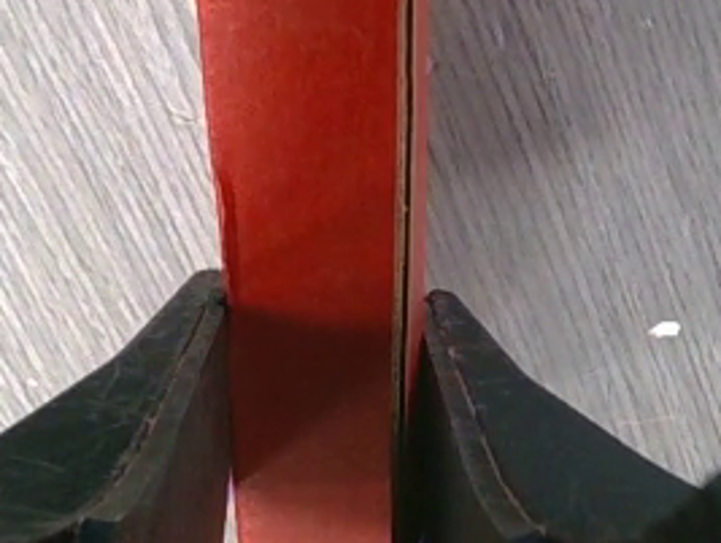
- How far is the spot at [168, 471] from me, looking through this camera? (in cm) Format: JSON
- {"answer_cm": 8.5}
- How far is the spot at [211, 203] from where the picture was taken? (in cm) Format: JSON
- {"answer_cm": 21.0}
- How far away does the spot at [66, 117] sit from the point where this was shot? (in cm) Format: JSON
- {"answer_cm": 20.5}
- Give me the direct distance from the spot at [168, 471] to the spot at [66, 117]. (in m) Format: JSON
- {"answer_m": 0.136}
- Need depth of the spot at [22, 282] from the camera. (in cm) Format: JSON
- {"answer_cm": 22.3}
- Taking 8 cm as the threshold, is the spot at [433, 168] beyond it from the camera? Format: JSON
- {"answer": true}
